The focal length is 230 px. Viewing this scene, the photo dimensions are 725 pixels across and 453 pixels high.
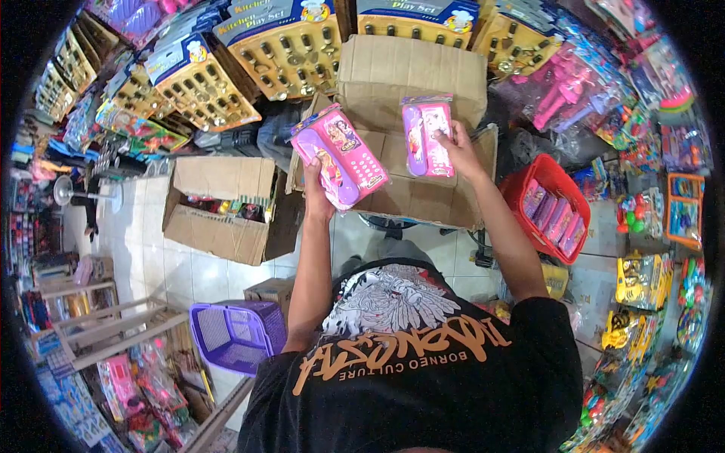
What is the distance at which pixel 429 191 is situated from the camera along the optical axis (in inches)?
28.78

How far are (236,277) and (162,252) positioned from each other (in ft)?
2.832

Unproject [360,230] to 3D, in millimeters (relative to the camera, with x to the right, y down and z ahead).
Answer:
(-20, 20, 1618)

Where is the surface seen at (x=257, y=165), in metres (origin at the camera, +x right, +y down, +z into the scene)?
(-0.313, -0.184, 0.619)

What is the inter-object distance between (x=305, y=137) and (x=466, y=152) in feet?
0.998

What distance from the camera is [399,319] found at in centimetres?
28.4

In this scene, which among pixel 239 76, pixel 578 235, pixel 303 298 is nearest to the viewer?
pixel 303 298

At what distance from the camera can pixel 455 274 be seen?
1.434m

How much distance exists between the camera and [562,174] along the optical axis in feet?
2.085

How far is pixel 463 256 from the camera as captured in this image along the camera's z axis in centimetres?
142.4

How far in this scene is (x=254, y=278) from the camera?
1529mm

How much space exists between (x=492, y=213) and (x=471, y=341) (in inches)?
10.57

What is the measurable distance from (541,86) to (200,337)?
5.835ft

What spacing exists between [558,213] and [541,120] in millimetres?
360

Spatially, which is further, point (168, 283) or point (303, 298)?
point (168, 283)

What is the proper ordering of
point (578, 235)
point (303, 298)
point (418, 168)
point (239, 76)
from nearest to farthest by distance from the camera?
point (303, 298)
point (418, 168)
point (239, 76)
point (578, 235)

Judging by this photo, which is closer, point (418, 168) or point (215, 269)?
point (418, 168)

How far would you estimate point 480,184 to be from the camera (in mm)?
403

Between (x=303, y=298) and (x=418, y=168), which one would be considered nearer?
(x=303, y=298)

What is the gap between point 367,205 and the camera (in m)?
0.739

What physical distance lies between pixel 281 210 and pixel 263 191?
0.311ft

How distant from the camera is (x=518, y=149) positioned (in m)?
0.825

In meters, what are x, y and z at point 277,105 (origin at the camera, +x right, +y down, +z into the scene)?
(-0.411, -0.580, 0.946)
